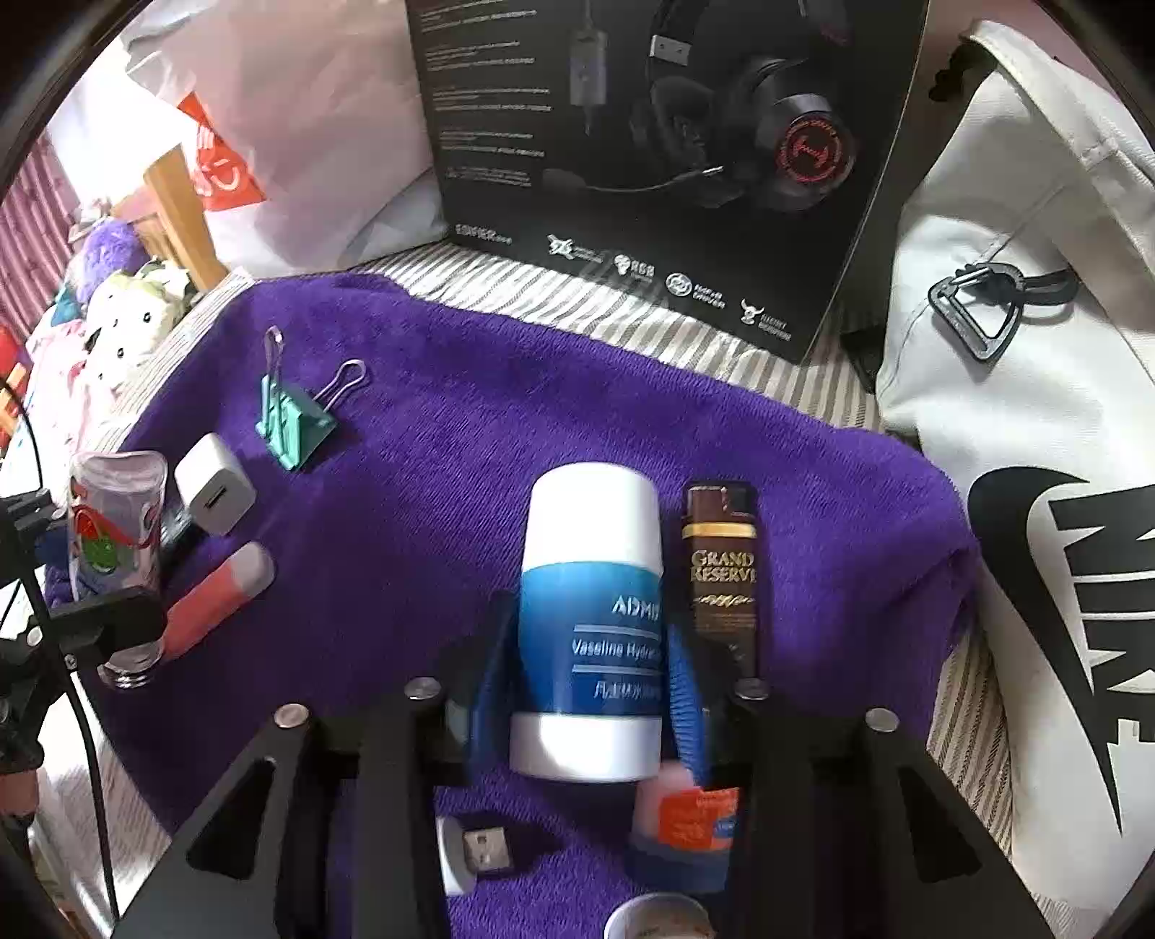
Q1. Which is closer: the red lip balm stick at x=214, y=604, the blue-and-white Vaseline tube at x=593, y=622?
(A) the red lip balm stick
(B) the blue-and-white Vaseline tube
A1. (B)

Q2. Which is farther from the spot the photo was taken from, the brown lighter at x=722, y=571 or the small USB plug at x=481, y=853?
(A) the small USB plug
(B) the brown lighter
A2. (B)

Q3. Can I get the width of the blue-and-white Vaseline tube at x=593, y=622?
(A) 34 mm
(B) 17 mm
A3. (A)

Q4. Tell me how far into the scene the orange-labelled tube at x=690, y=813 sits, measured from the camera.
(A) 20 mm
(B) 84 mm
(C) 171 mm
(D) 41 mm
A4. (B)

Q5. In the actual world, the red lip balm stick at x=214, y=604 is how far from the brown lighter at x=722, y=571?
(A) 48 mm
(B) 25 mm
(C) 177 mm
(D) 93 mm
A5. (C)

